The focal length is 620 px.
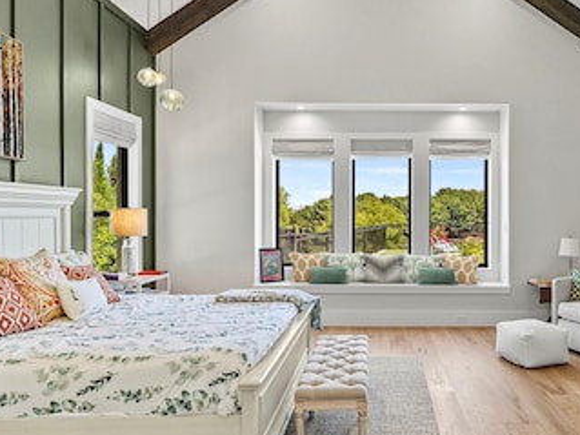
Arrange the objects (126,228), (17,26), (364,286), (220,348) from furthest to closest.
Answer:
1. (364,286)
2. (126,228)
3. (17,26)
4. (220,348)

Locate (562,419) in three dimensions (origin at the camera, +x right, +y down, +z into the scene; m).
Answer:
(1.66, 1.24, 3.59)

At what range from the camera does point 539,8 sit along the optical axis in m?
6.30

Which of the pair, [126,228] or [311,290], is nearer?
[126,228]

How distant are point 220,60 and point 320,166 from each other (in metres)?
1.61

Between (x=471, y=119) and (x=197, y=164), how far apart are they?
3.15 meters

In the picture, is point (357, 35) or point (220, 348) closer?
point (220, 348)

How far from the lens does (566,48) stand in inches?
253

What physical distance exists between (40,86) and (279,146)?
3.06 m

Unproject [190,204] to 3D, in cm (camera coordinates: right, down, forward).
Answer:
(-106, -14, 705)

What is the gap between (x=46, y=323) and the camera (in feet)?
12.0

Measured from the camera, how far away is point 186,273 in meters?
7.07

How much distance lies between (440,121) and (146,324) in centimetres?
466

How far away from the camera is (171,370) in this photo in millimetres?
2815

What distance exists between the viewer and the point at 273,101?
692 cm

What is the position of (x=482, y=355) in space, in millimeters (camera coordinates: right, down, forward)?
(1701, 1220, 5283)

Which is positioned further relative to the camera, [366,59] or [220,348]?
[366,59]

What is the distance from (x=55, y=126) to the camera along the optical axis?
4.99m

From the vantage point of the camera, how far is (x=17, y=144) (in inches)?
175

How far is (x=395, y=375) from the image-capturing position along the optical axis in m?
4.67

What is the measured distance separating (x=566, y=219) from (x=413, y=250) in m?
1.76

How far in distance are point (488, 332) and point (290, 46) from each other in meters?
3.75

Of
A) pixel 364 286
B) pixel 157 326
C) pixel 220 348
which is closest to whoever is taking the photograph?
pixel 220 348
